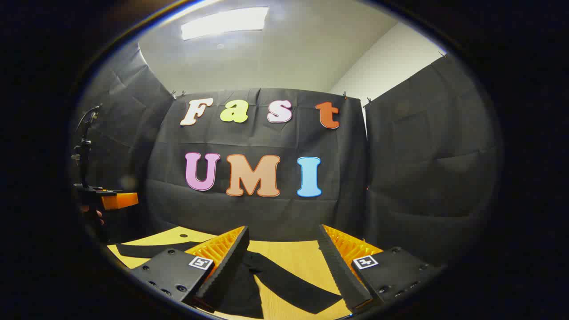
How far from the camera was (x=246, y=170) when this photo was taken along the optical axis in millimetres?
946

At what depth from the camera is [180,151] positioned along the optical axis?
37.12 inches

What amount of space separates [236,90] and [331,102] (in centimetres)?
87.0

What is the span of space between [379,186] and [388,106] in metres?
0.734

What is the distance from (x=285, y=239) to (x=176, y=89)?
3028 millimetres

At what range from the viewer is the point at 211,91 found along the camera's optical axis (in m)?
1.103

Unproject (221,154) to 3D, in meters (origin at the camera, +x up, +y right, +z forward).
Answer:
(0.155, -0.417, 0.959)

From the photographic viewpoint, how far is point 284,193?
0.932 meters

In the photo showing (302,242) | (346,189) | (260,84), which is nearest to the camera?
(302,242)

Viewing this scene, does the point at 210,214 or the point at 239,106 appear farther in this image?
the point at 239,106

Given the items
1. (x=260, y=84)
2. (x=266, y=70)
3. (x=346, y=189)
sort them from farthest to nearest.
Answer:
(x=260, y=84) > (x=266, y=70) > (x=346, y=189)

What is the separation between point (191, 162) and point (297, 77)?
220.2 cm

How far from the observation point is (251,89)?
3.629 ft

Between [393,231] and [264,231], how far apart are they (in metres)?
0.877

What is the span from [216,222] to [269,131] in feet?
2.658

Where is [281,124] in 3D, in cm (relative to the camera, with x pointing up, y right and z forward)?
(41.8, 0.3, 103.1)

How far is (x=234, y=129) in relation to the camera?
1.007m

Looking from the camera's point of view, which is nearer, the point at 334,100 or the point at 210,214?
the point at 210,214

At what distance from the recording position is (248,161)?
3.151ft

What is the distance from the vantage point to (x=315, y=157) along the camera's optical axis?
99.2 centimetres

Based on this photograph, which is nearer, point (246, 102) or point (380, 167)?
point (380, 167)

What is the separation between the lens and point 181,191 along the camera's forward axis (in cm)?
87.9

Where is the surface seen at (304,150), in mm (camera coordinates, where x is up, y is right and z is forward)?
(182, 163, 1000)
